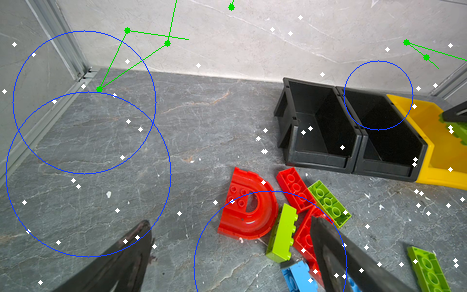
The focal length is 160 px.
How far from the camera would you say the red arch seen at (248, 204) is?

0.261 m

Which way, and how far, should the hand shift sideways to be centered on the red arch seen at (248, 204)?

0.027 m right

